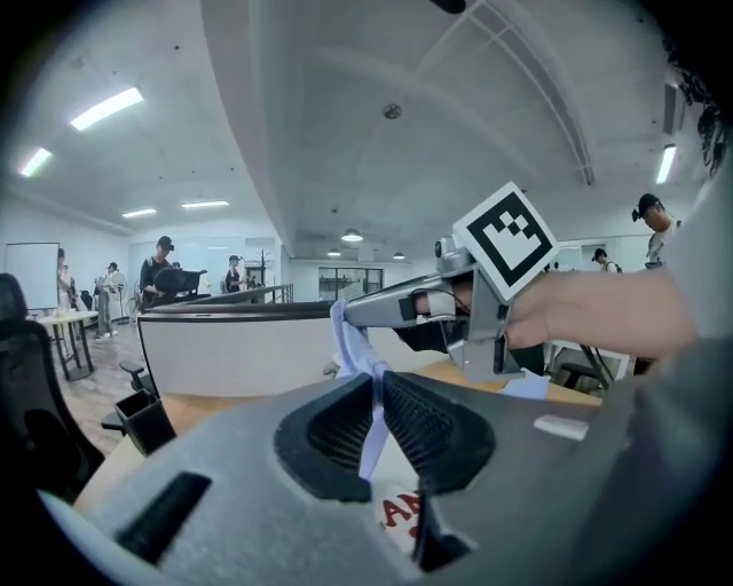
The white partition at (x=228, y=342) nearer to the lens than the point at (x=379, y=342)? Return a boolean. true
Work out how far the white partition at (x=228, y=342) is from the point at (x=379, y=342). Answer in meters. roughly 0.46 m
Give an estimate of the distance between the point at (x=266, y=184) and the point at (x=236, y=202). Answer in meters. roughly 3.57 m
